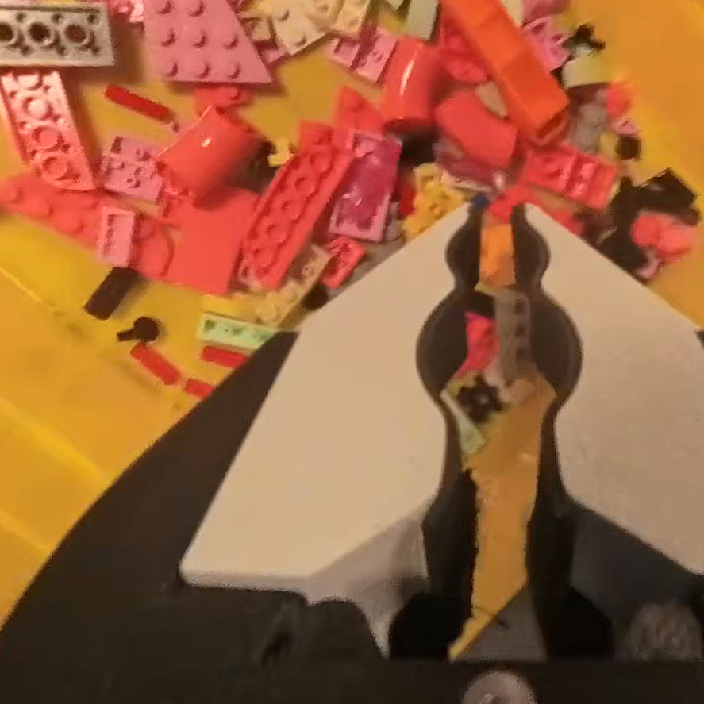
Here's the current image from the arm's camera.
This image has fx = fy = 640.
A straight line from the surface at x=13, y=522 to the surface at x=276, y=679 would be 10.5 cm long.
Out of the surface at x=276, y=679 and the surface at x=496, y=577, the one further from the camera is the surface at x=496, y=577.
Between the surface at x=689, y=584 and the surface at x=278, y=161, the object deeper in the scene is the surface at x=278, y=161.
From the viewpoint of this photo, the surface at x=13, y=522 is 14.7 cm away.
